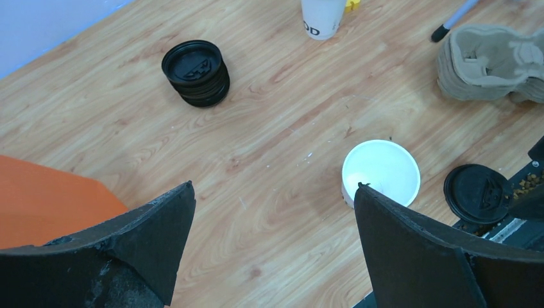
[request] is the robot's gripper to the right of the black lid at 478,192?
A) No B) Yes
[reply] A
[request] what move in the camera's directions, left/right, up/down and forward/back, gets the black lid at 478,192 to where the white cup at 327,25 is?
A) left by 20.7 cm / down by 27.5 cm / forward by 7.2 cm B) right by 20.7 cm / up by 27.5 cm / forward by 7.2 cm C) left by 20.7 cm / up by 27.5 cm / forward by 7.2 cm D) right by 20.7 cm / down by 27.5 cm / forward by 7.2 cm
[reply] C
